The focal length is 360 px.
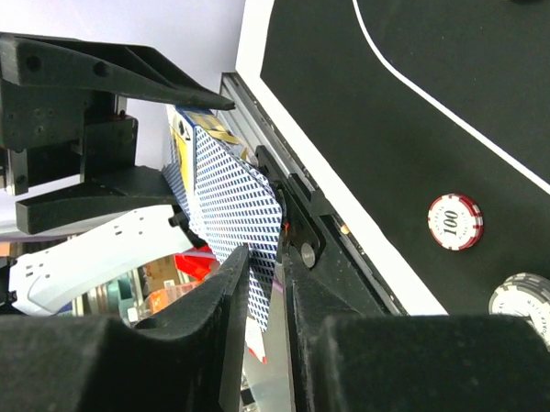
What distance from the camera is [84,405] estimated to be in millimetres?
37

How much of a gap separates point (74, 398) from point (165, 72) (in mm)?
209

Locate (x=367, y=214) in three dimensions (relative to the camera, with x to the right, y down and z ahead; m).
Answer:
(0.090, 0.008, 0.348)

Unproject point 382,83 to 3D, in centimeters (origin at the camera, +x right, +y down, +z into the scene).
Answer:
(9.2, -10.6, 30.6)

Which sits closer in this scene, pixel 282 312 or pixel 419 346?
pixel 419 346

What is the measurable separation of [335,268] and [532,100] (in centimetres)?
26.1

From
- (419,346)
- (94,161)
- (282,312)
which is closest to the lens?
(419,346)

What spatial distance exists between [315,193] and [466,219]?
0.695 ft

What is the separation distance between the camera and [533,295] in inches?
7.88

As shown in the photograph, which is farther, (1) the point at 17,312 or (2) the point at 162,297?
(2) the point at 162,297

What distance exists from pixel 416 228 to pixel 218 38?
18.69 inches

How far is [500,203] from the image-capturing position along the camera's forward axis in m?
0.228

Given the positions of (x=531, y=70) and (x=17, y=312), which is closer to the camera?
(x=531, y=70)

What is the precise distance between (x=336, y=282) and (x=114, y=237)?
25.5 centimetres

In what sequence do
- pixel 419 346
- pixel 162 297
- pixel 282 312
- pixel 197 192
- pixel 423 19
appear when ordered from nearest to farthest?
1. pixel 419 346
2. pixel 197 192
3. pixel 423 19
4. pixel 282 312
5. pixel 162 297

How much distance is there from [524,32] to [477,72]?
0.033 m

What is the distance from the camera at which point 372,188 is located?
0.337 meters

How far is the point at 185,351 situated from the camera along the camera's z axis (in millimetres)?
61

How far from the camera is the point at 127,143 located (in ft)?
0.819

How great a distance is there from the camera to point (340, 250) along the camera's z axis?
0.403 meters

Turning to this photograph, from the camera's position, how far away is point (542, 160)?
20.3 centimetres

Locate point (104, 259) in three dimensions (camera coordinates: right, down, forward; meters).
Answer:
(-0.189, 0.059, 0.401)

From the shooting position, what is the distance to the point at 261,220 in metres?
0.147
